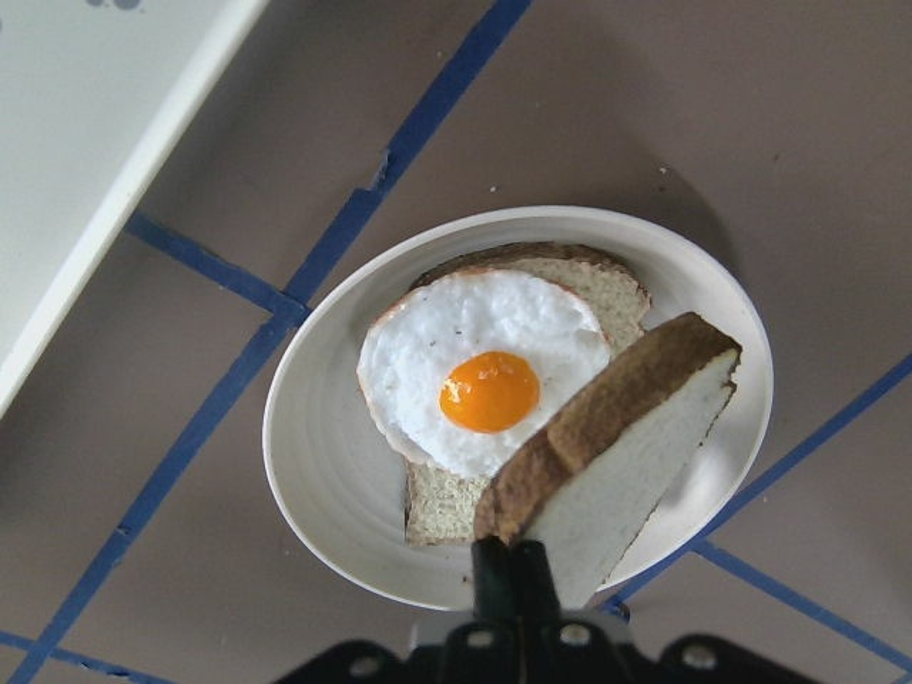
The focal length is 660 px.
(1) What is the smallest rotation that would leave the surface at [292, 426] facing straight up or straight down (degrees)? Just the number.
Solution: 42
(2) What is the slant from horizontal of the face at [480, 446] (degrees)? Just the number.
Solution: 7
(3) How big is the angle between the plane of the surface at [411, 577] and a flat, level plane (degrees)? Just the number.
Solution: 49
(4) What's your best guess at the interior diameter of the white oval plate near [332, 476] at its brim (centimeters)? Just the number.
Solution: 18.8
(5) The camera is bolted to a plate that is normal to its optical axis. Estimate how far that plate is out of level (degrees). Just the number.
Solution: 33
